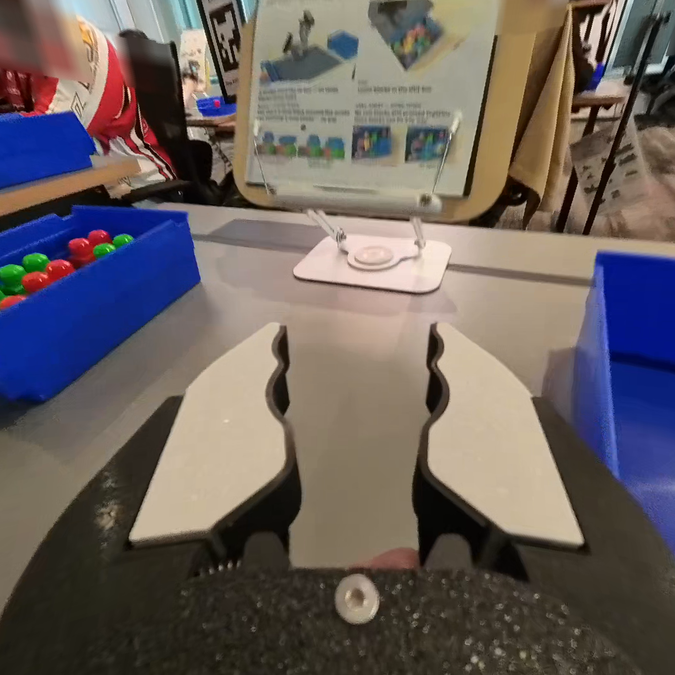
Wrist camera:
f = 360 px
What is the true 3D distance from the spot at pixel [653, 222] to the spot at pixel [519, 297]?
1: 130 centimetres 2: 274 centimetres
2
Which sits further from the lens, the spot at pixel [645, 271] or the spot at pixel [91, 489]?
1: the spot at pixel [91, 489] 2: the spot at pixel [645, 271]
2
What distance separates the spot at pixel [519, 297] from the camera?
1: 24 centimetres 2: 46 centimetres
2
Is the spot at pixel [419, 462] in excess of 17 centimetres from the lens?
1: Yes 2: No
2
